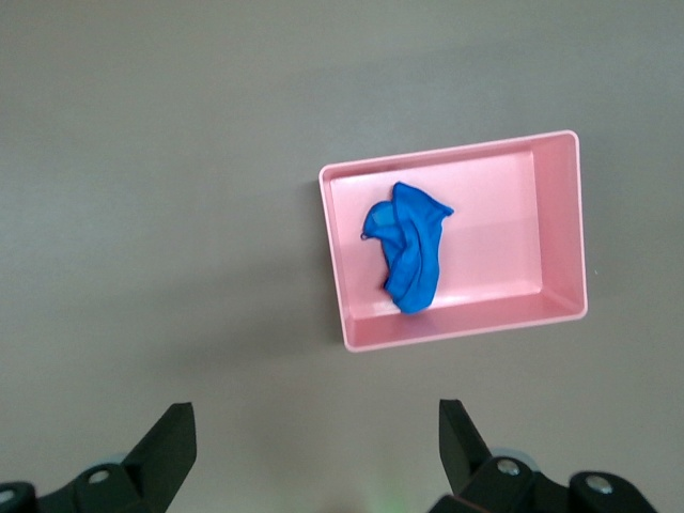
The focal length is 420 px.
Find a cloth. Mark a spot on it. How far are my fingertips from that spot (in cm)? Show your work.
Where the fingertips would meet: pixel (317, 408), depth ≈ 16.4 cm
Cloth: pixel (407, 221), depth ≈ 59.3 cm
Ahead = object depth - fingertip depth = 59.3 - 16.4 = 42.9 cm
Right of the fingertips ≈ 10.1 cm
Down from the fingertips ≈ -11.2 cm
Straight-line distance = √(ahead² + right² + down²) = √(42.9² + 10.1² + (-11.2)²) = 45.5 cm
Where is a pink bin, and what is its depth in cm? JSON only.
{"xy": [511, 250], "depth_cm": 61.8}
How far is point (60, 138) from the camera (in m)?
0.586
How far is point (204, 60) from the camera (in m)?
0.570
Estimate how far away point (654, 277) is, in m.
0.625
